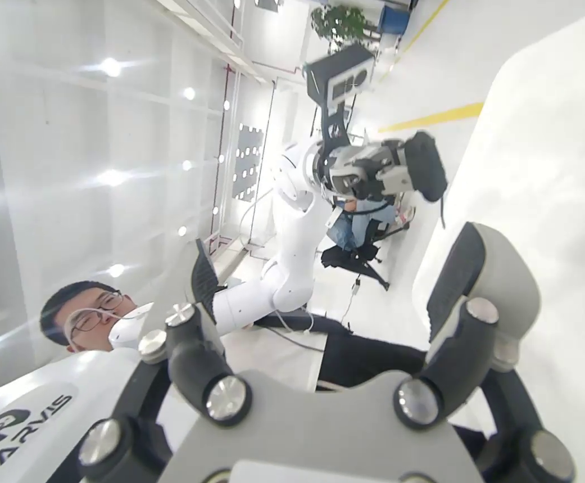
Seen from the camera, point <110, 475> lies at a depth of 0.2 feet.
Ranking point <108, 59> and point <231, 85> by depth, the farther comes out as point <231, 85>.
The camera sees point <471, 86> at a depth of 5.6 feet.
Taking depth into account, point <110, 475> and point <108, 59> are 20.3 feet apart.
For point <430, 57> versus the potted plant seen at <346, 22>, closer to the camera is point <430, 57>.
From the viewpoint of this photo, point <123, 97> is 15.2 feet away.
